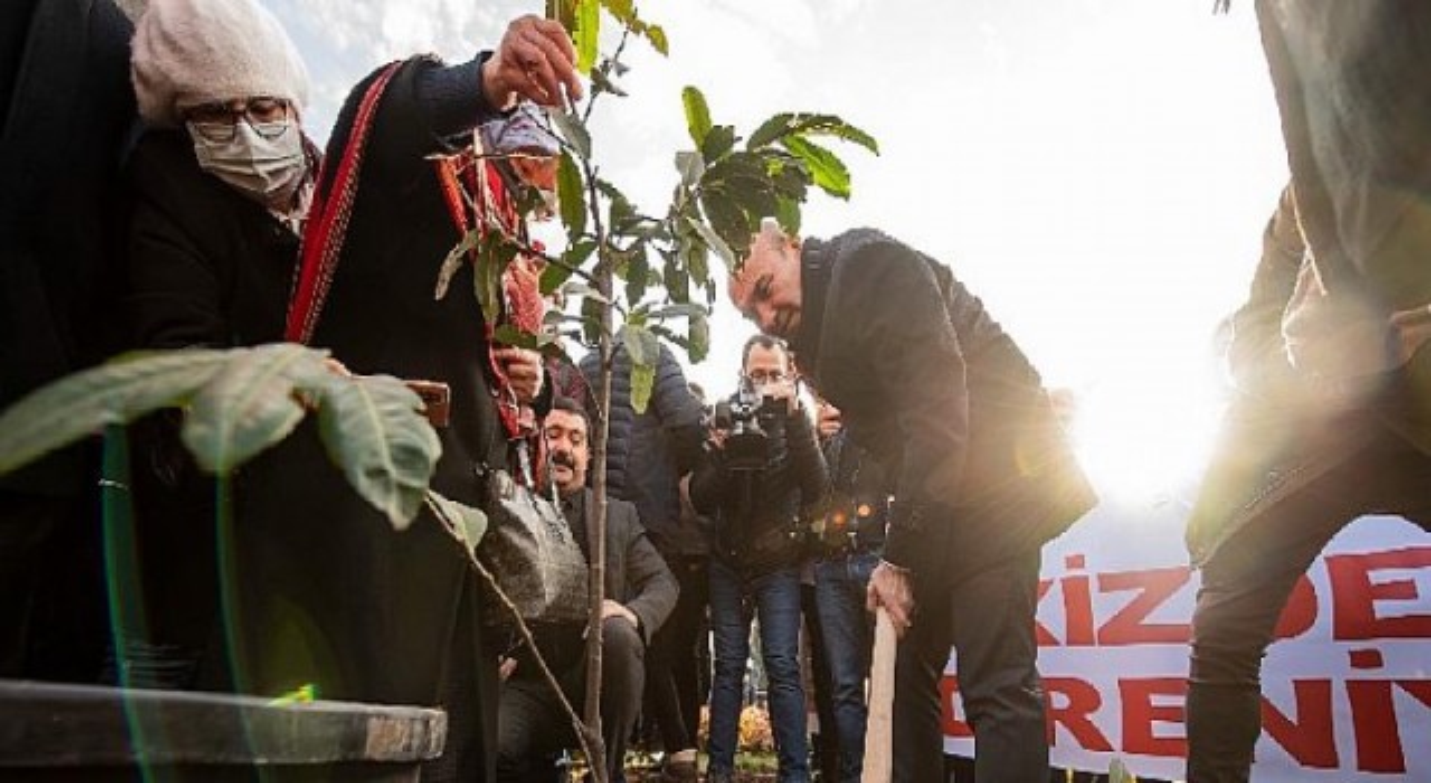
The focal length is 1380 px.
Looking at this photo, what's the depth of the white face mask at (x=256, y=159), in feet? Digits only. -> 5.8
Width of the video camera at (x=747, y=426) greater than 0.3 feet? -> Yes
If you stretched a string from the man's black jacket at (x=935, y=406) straight to the dark coat at (x=191, y=305), how long would it be, in feet? Digits only. -> 4.1
For this image, determine the depth of the eyeglasses at (x=235, y=112). Give it in feet. Digits only. -> 5.8
If you measured the eyeglasses at (x=235, y=112) with a tape, what would you get along its longest side, in feet? Digits only. -> 0.4
